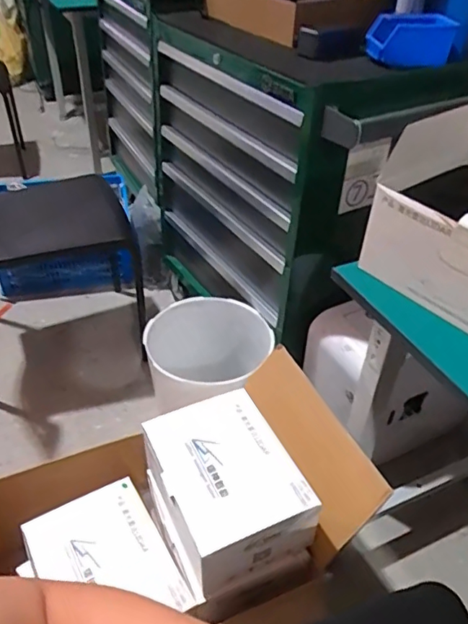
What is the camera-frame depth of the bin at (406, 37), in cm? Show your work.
Edge pixels: (364, 40), (454, 40)
True span parallel to the image plane ≈ 16.8 cm
Apparent span = 454 - 364 = 90 px
Focal length ≈ 530 px
Distance = focal length × true span / apparent span = 530 × 16.8 / 90 = 98.9 cm
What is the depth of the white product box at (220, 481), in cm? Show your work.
Edge pixels: (183, 407), (256, 577)
True span parallel to the image plane ≈ 32.1 cm
Apparent span = √((256 - 183)² + (577 - 407)²) = 185 px
Distance = focal length × true span / apparent span = 530 × 32.1 / 185 = 92.0 cm
